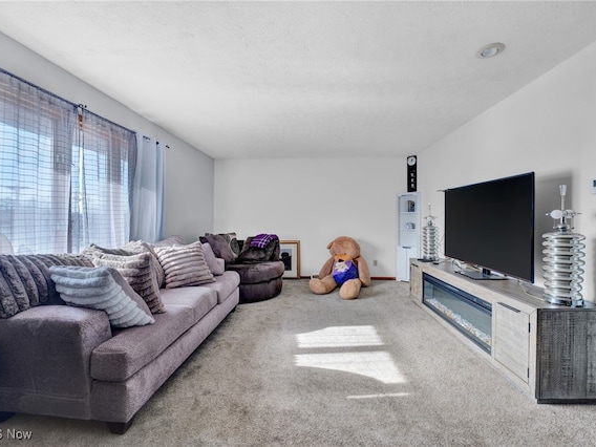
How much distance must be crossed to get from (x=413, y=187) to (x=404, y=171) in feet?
1.22

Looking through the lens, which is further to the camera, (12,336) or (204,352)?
(204,352)

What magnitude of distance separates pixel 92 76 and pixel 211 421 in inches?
111

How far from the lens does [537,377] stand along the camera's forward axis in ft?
5.44

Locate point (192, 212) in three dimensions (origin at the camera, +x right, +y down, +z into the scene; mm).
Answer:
(-1748, -182, 4686)

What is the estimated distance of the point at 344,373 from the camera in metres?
2.05

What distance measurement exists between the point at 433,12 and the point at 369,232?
405 centimetres

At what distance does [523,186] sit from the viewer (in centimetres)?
208

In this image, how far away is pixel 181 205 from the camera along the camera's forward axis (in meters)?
4.29

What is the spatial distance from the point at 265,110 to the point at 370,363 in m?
2.69

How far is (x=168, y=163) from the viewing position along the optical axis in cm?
393

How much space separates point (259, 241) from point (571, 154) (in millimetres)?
3811

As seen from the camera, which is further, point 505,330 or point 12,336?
point 505,330

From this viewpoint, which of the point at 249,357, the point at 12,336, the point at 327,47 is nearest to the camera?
the point at 12,336

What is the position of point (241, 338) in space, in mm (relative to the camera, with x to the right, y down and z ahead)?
(-537, 1111, 2693)

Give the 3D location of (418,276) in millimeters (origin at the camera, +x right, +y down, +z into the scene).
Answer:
(1604, 707, 3609)

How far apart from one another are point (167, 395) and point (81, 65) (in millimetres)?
2553

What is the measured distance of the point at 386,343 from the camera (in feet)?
8.28

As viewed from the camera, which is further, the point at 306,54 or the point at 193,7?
the point at 306,54

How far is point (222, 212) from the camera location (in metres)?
5.60

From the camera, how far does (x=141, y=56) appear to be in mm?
2076

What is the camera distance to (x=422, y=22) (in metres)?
1.64

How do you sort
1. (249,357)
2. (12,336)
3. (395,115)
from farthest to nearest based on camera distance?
(395,115), (249,357), (12,336)
